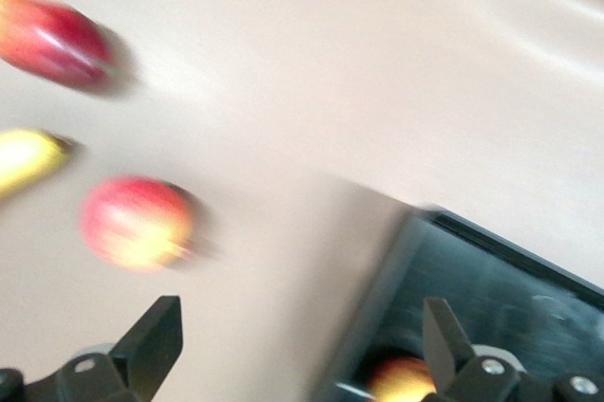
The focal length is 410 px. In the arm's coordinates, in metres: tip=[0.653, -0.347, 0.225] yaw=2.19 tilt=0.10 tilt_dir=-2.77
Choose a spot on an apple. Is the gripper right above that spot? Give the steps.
Apple: at (401, 382)
Going straight down, the gripper lands at: (312, 232)
Offset right in the picture: about 0.074 m
Offset up in the picture: about -0.123 m
Picture right, in the arm's axes = (cos(yaw), sin(yaw)) = (cos(2.19), sin(2.19)) = (-0.580, 0.814)
Picture up, in the arm's axes = (-sin(yaw), cos(yaw)) = (-0.814, -0.580)
Move = offset right * picture right + offset up * picture up = 0.074 * (-0.580, 0.814) + (-0.123) * (-0.814, -0.580) = (0.057, 0.132) m
Goal = tip + move = (0.653, -0.347) + (0.057, 0.132) = (0.710, -0.215) m
Distance to move = sqrt(0.057^2 + 0.132^2) = 0.144 m
Lined up (within 0.02 m)? 0.144 >= 0.02, so no
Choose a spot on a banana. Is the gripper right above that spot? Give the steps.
Banana: at (22, 154)
Going straight down, the gripper lands at: (312, 232)
Offset right in the picture: about -0.252 m
Offset up in the picture: about 0.079 m
Picture right, in the arm's axes = (cos(yaw), sin(yaw)) = (cos(2.19), sin(2.19)) = (-0.580, 0.814)
Picture up, in the arm's axes = (-sin(yaw), cos(yaw)) = (-0.814, -0.580)
Move = offset right * picture right + offset up * picture up = -0.252 * (-0.580, 0.814) + 0.079 * (-0.814, -0.580) = (0.082, -0.251) m
Goal = tip + move = (0.653, -0.347) + (0.082, -0.251) = (0.735, -0.598) m
Distance to move = sqrt(0.082^2 + (-0.251)^2) = 0.264 m
Lined up (within 0.02 m)? 0.264 >= 0.02, so no
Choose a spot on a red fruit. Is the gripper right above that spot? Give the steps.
Red fruit: at (43, 38)
Going straight down, the gripper lands at: (312, 232)
Offset right in the picture: about -0.213 m
Offset up in the picture: about 0.171 m
Picture right, in the arm's axes = (cos(yaw), sin(yaw)) = (cos(2.19), sin(2.19)) = (-0.580, 0.814)
Picture up, in the arm's axes = (-sin(yaw), cos(yaw)) = (-0.814, -0.580)
Move = offset right * picture right + offset up * picture up = -0.213 * (-0.580, 0.814) + 0.171 * (-0.814, -0.580) = (-0.016, -0.273) m
Goal = tip + move = (0.653, -0.347) + (-0.016, -0.273) = (0.637, -0.620) m
Distance to move = sqrt((-0.016)^2 + (-0.273)^2) = 0.273 m
Lined up (within 0.02 m)? 0.273 >= 0.02, so no
